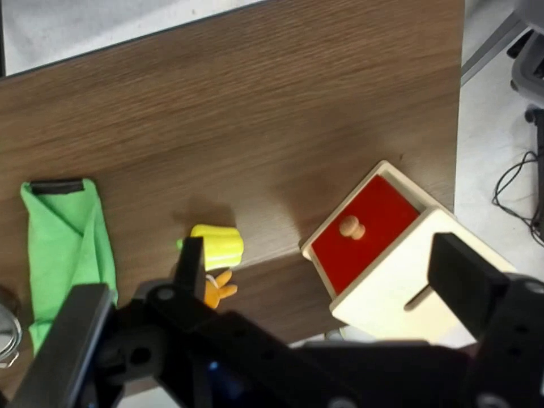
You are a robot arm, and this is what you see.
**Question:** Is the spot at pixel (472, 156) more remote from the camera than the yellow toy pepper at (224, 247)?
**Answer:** yes

